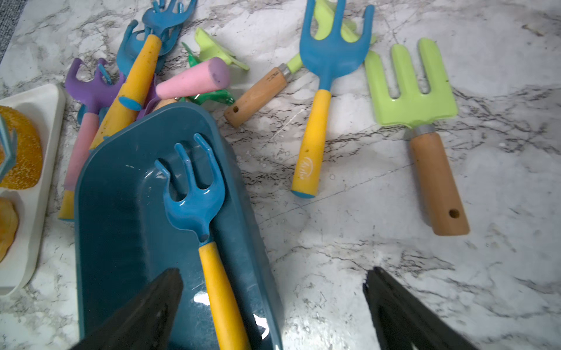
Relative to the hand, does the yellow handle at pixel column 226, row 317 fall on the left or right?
left

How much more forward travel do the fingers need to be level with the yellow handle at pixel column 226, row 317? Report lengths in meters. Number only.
0.041

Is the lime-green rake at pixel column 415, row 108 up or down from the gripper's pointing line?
up

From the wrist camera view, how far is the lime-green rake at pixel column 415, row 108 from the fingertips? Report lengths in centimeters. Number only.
20.1

